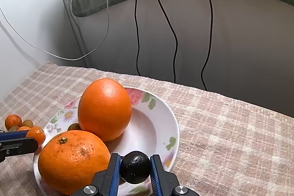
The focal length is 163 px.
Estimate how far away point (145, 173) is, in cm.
11.3
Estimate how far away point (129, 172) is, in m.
0.111
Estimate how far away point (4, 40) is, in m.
0.337
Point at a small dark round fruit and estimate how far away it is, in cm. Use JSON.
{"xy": [135, 167], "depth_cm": 11.1}
